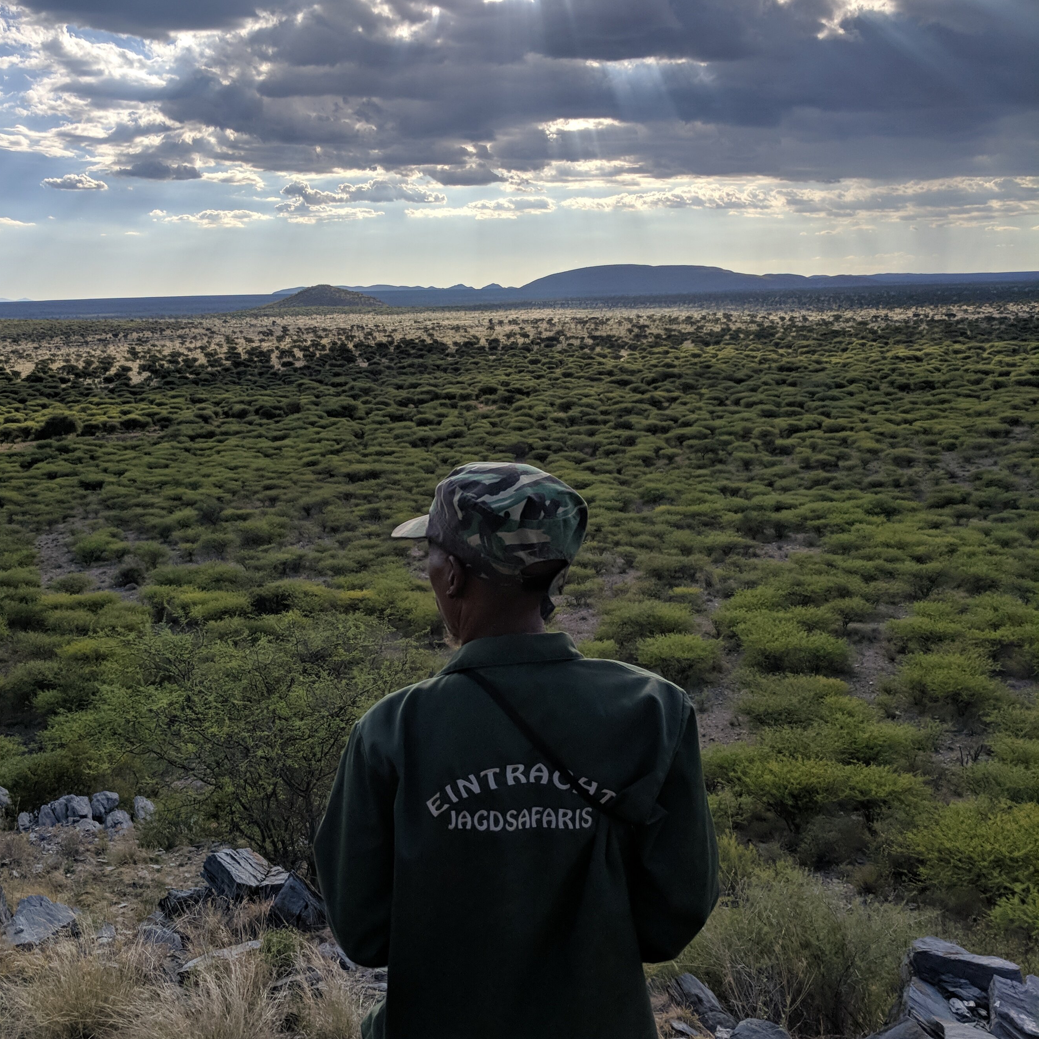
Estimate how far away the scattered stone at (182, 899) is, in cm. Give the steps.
Edges: (160, 910), (209, 887)
Real size ≈ 33.5 cm
Apparent size = √((209 − 160)² + (910 − 887)²) = 54 px
Focal length ≈ 940 px
Distance = focal length × real size / apparent size = 940 × 33.5 / 54 = 583.1 cm
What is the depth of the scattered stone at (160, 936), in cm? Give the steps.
Edges: (137, 931), (183, 946)
Real size ≈ 26.8 cm
Apparent size = √((183 − 137)² + (946 − 931)²) = 48 px
Distance = focal length × real size / apparent size = 940 × 26.8 / 48 = 524.8 cm
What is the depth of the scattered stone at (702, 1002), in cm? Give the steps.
Edges: (673, 979), (733, 1029)
Real size ≈ 37.8 cm
Apparent size = √((733 − 673)² + (1029 − 979)²) = 78 px
Distance = focal length × real size / apparent size = 940 × 37.8 / 78 = 455.5 cm
